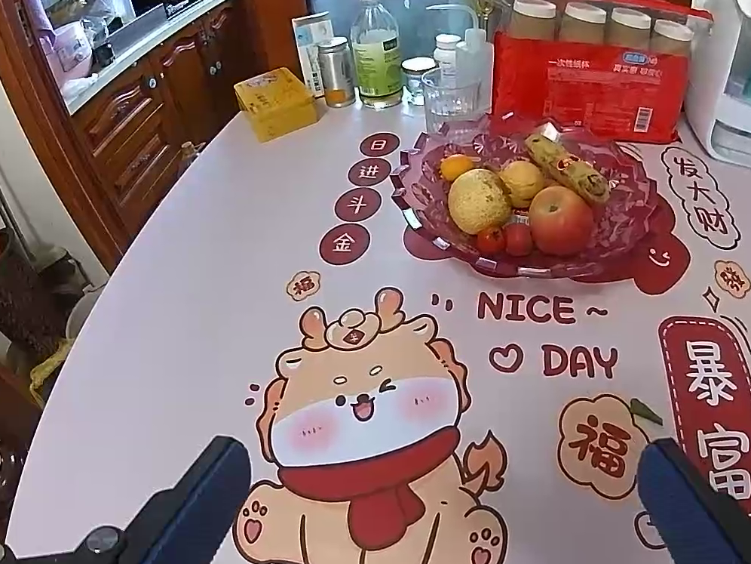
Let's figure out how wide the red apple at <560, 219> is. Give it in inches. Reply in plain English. Side to side, the width of the red apple at <560, 219> is about 2.6in.
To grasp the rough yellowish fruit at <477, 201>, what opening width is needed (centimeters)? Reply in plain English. A grasp on the rough yellowish fruit at <477, 201> requires a jaw opening of about 5.8cm.
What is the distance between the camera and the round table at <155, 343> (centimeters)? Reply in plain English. The round table at <155, 343> is at a depth of 40.8cm.
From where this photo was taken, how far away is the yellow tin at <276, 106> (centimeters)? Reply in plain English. The camera sees the yellow tin at <276, 106> at a depth of 61.2cm.
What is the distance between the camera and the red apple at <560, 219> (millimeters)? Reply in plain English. From the lens, the red apple at <560, 219> is about 419mm away.
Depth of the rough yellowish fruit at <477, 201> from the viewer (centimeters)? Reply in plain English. The rough yellowish fruit at <477, 201> is at a depth of 43.2cm.
